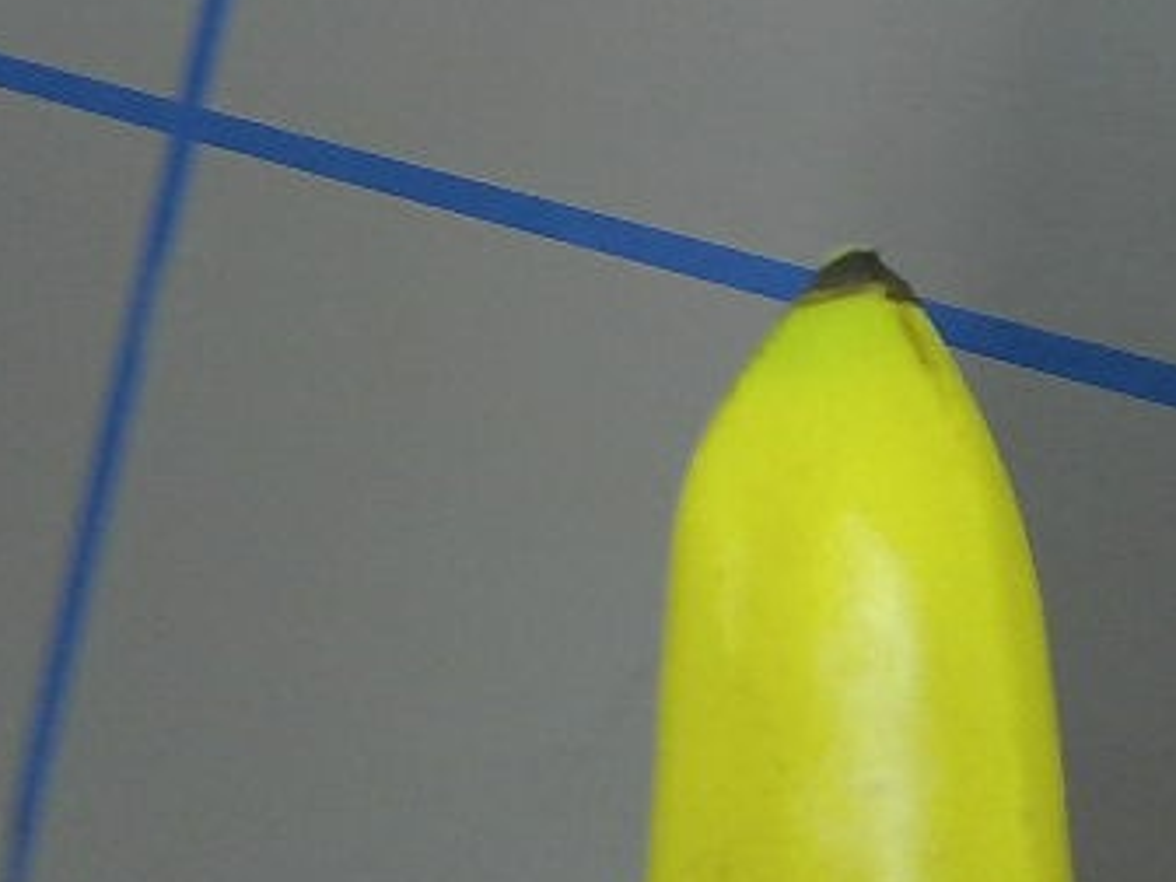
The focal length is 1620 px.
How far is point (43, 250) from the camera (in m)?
0.501
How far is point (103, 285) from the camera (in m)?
0.492
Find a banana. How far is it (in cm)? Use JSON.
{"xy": [859, 866], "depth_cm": 13.2}
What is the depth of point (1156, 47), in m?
0.394
